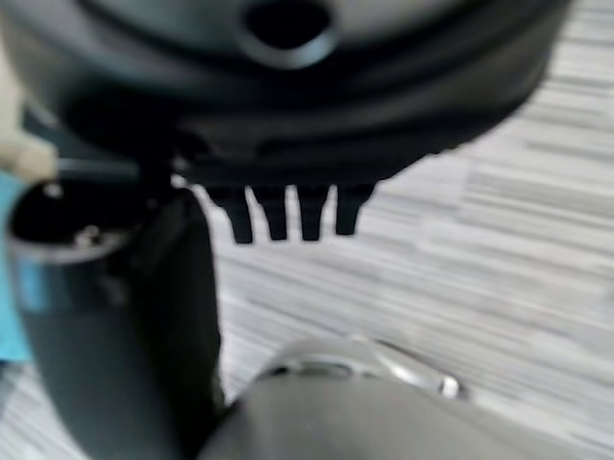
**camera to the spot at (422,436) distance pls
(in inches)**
Roughly 5.2 inches.

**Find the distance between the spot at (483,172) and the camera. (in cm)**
Roughly 61.4 centimetres.

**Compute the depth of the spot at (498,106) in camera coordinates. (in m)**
Roughly 0.062 metres.

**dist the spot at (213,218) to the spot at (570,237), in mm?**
Roughly 758 millimetres.

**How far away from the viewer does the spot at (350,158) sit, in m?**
Roughly 0.071 metres.

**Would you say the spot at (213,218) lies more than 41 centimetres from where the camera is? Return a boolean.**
True

